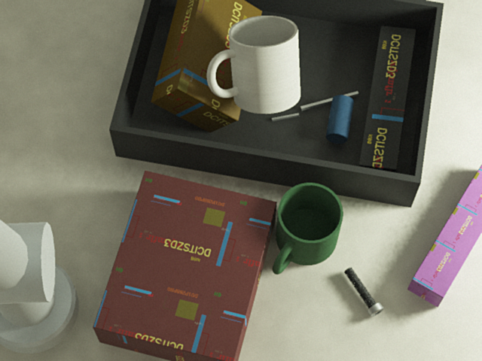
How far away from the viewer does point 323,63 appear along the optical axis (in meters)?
1.353

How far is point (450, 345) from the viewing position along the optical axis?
1197 mm

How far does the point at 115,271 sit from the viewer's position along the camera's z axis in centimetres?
116.6

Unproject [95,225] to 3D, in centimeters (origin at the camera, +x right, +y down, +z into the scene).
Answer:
(-18.1, 5.6, 125.9)

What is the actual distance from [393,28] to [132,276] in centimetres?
47.8

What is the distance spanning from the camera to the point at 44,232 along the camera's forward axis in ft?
3.442

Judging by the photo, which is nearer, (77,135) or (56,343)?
(56,343)

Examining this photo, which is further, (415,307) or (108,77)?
(108,77)

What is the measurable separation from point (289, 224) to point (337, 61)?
0.246 m

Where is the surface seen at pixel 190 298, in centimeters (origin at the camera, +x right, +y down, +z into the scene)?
(-5.7, 13.4, 115.3)

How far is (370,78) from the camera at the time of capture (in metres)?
1.344

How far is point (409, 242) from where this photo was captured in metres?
1.250

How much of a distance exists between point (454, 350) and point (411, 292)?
85 millimetres

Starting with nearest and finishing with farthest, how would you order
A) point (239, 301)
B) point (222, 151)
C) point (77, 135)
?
point (239, 301), point (222, 151), point (77, 135)

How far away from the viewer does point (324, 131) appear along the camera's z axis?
131.1 cm

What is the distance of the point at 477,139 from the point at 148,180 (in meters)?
0.429

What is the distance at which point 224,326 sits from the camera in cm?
114.0
